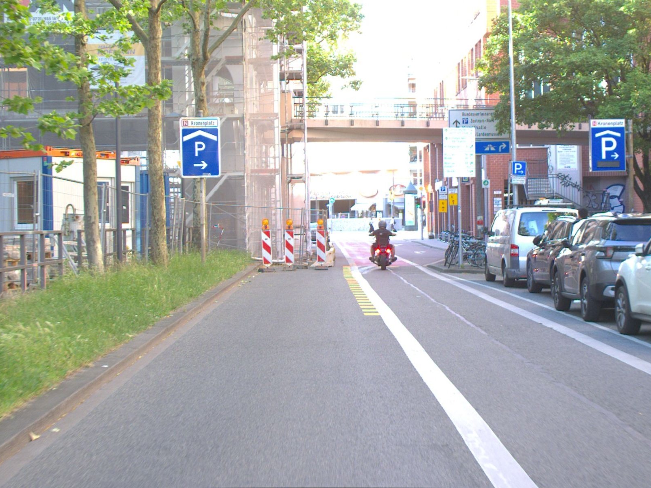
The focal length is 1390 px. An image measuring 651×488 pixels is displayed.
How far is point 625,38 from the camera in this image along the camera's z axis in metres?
42.9

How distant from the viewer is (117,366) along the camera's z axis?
45.4ft

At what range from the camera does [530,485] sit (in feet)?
27.0

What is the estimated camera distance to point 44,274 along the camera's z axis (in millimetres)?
23143

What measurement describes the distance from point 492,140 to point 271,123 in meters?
7.87

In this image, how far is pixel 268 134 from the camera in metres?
48.9

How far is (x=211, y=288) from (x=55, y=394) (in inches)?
596

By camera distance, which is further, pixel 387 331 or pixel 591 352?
pixel 387 331

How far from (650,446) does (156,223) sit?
30294 millimetres

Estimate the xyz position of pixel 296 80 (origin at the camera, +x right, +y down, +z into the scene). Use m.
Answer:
(-1.21, -6.67, 57.16)

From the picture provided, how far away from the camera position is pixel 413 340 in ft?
59.3

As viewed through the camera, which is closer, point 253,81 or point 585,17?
point 585,17

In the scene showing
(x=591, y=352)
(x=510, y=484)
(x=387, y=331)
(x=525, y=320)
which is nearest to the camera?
(x=510, y=484)

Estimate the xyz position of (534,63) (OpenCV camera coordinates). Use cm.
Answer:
(673, -578, 4492)

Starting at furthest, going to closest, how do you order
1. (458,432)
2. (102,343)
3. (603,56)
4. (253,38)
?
(253,38) > (603,56) > (102,343) > (458,432)

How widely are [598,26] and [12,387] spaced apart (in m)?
35.8

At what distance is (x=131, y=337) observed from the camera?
1608 cm

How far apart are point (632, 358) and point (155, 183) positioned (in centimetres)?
2481

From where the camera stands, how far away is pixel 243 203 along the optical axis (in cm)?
5835

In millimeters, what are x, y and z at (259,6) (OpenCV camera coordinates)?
(-2264, -8145, 47994)

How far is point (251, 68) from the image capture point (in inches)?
2161

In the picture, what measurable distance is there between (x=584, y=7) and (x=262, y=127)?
12.1m

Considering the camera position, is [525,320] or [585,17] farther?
[585,17]
